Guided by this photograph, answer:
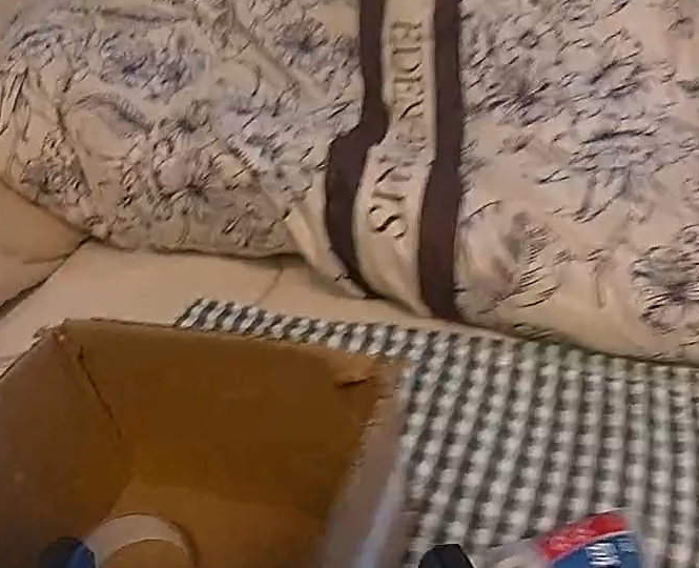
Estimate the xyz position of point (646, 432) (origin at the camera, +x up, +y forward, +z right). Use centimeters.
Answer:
(-9.8, 42.5, 21.7)

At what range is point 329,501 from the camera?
1.258 ft

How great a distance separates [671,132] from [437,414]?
39.3 centimetres

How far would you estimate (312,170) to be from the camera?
570 mm

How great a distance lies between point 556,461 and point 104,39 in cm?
69.7

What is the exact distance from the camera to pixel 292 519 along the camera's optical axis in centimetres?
40.1

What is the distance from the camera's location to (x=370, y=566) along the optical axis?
27.8cm

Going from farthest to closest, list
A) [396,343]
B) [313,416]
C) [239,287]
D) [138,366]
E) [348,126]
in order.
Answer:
[348,126], [239,287], [396,343], [138,366], [313,416]

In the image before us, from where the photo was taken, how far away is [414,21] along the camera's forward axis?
716mm

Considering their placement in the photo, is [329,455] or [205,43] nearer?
[329,455]

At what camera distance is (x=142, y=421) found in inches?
15.99

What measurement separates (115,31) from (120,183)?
0.231 meters

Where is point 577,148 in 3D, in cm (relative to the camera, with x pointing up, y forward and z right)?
(13.9, 61.6, 22.9)

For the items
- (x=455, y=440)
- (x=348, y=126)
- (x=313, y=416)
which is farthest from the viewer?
(x=348, y=126)

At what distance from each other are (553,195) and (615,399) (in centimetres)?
19.2

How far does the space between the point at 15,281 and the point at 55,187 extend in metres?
0.128

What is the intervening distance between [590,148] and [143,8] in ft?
1.908

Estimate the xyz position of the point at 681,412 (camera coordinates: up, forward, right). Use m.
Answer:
(-0.086, 0.435, 0.251)

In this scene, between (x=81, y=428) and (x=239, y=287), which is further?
(x=239, y=287)

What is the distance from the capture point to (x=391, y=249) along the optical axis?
549 mm

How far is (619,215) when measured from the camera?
1.708 feet

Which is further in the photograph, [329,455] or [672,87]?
[672,87]

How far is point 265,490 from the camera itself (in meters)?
0.400
